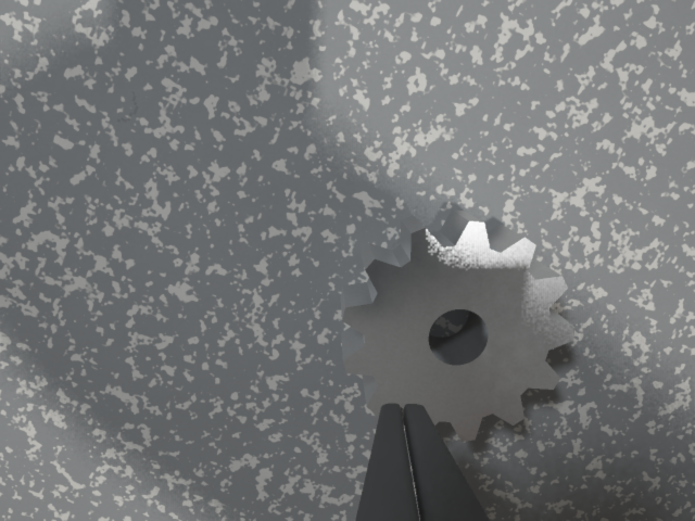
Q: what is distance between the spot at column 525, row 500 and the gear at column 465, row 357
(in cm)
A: 5.9 cm
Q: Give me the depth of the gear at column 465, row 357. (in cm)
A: 12.9 cm
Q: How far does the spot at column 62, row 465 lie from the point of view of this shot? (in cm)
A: 14.8 cm
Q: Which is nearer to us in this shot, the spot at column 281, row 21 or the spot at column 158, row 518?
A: the spot at column 281, row 21
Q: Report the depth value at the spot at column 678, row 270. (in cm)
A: 14.1 cm
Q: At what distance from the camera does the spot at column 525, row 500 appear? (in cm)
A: 15.6 cm
